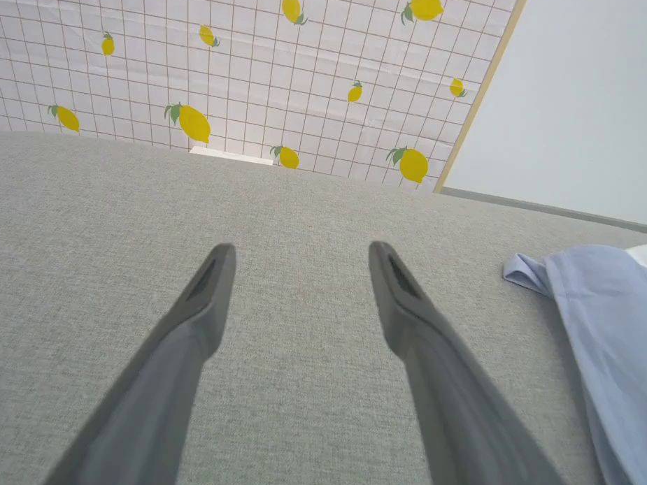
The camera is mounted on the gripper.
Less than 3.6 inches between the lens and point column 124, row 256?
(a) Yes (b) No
(b) No
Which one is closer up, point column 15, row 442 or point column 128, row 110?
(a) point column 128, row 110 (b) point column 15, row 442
(b) point column 15, row 442
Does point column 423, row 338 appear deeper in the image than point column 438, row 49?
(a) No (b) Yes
(a) No
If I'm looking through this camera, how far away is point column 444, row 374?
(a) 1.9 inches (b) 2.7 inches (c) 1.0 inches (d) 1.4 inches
(b) 2.7 inches
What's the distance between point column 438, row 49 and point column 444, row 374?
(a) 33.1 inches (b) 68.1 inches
(a) 33.1 inches
